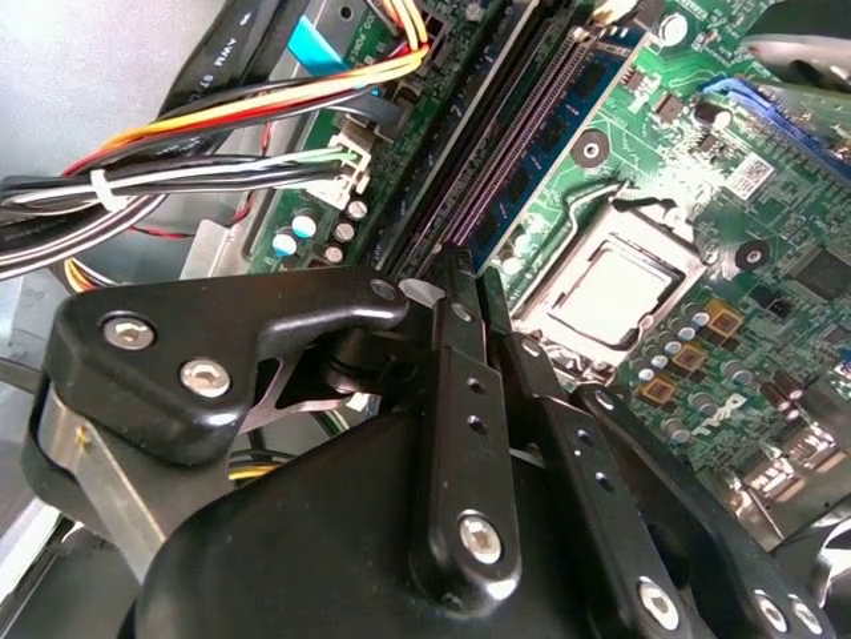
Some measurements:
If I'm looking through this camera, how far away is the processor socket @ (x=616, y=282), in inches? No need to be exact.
7 in

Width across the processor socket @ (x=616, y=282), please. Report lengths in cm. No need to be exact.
6 cm

